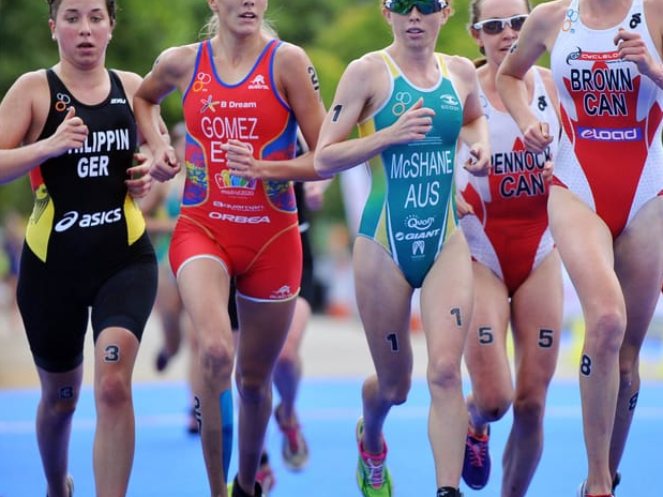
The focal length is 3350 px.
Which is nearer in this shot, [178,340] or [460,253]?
[460,253]

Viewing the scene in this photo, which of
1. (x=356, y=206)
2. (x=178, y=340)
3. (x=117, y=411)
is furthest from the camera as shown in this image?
(x=356, y=206)

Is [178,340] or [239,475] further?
[178,340]

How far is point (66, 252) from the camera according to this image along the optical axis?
1421cm

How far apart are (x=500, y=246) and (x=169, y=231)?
1008 centimetres

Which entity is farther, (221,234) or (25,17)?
(25,17)

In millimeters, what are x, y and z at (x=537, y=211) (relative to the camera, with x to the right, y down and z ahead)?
(992, -178, 16165)

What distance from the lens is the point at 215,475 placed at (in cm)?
1451

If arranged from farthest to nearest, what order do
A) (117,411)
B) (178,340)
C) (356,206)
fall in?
(356,206) → (178,340) → (117,411)

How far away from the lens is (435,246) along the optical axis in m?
14.4

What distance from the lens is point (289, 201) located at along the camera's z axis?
15055 mm

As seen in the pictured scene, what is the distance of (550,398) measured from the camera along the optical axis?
3684 cm

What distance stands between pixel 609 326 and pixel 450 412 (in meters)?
0.76

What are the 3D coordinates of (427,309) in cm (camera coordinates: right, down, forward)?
(40, 25, 1409)

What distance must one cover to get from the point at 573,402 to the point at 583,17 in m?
22.5

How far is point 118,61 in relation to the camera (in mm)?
71531

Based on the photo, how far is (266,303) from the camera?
14862 mm

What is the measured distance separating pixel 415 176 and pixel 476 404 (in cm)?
196

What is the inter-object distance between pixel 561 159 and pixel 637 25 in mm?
744

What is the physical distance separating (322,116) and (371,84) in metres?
0.51

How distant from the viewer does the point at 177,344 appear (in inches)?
1064

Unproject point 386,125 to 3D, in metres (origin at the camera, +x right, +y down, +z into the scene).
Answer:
(0.24, -0.53, 14.56)

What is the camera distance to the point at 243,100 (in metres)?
14.7
